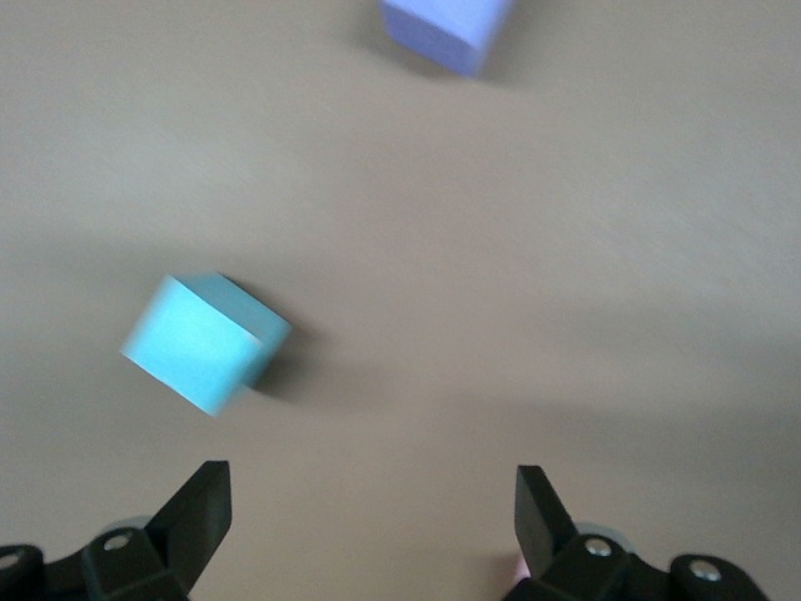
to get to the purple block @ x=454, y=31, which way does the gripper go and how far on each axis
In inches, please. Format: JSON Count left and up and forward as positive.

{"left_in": -1.5, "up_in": 7.8, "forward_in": 4.3}

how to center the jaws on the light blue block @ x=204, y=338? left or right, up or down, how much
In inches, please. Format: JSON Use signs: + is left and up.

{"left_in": 4.2, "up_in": 1.3}

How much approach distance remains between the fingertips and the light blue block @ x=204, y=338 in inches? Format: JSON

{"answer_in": 4.8}

